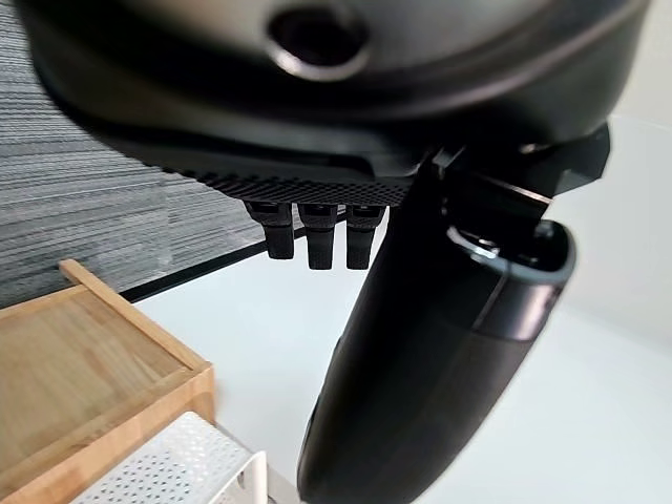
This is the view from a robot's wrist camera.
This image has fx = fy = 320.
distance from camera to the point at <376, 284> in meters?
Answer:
It's about 0.081 meters away.
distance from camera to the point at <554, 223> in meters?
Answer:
It's about 0.071 meters away.
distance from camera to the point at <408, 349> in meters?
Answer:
It's about 0.075 meters away.
